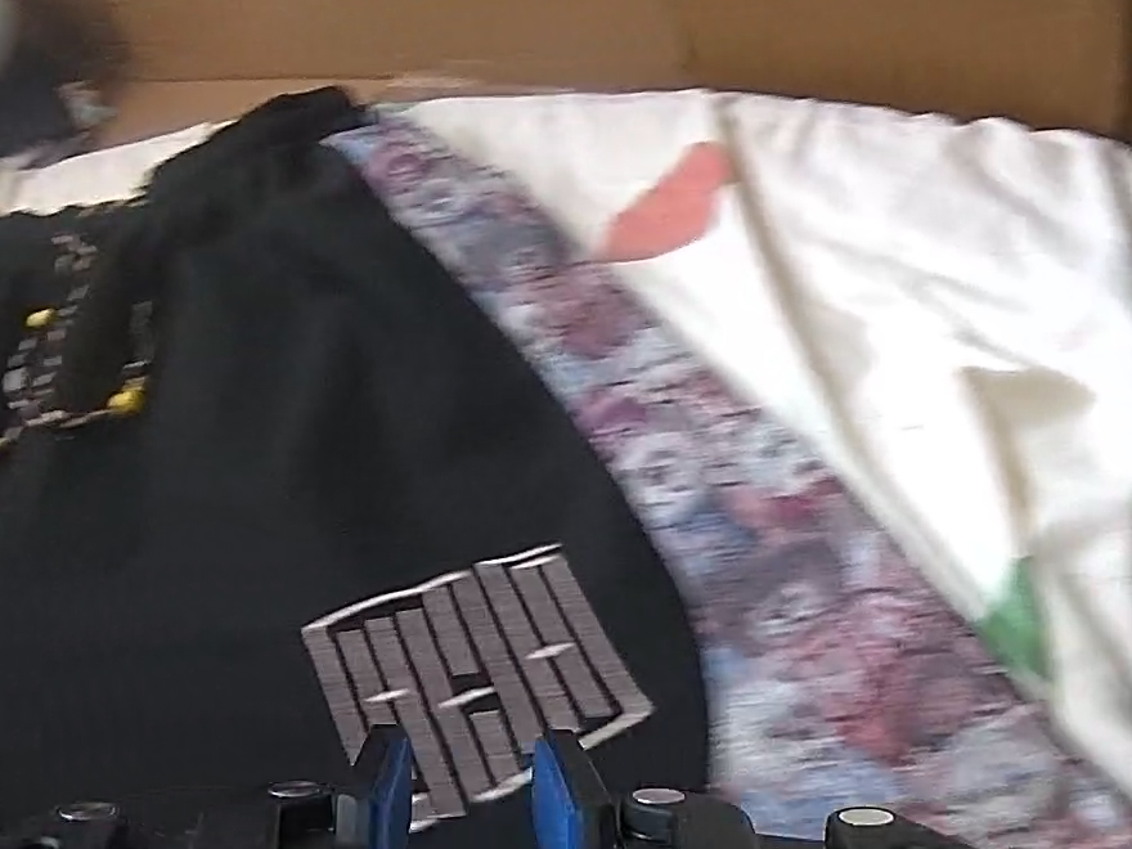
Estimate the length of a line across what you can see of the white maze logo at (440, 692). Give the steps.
Physical size ≈ 8.6 cm
Opposite edges: (341, 740), (597, 619)
Size in the image = √((597 − 341)² + (740 − 619)²) = 283 px
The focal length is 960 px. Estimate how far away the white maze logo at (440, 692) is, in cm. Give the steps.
Distance from the camera = focal length × physical size / size in the image = 960 × 8.6 / 283 = 29.2 cm
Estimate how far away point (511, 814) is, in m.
0.26
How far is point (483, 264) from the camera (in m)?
0.39
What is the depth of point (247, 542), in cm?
34.2
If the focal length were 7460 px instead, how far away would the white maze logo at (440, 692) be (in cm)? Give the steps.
Distance from the camera = focal length × physical size / size in the image = 7460 × 8.6 / 283 = 226.7 cm
